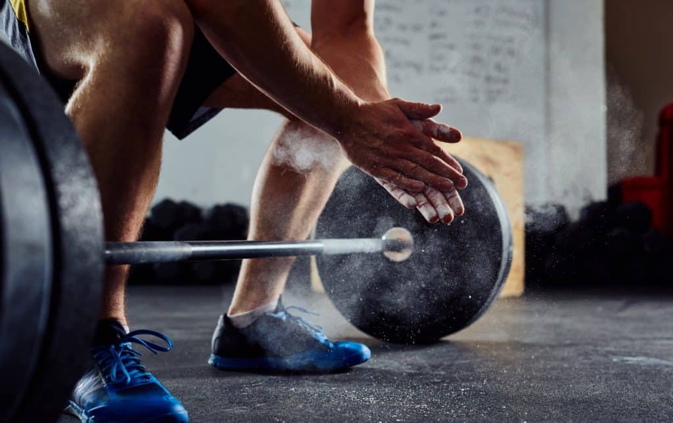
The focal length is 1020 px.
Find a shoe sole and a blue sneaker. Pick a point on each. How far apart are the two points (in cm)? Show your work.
Shoe sole: pixel (288, 362), depth ≈ 205.3 cm
Blue sneaker: pixel (282, 345), depth ≈ 208.4 cm
Gap across the image ≈ 3.5 cm
Depth gap = 208.4 − 205.3 = 3.1 cm
Distance = √(gap across the image² + depth gap²) = √(3.5² + 3.1²) = 4.7 cm
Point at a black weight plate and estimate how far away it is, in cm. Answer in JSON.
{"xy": [428, 272], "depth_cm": 226.0}
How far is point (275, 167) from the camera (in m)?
2.165
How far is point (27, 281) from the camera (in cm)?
127.2
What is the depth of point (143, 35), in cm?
169.8
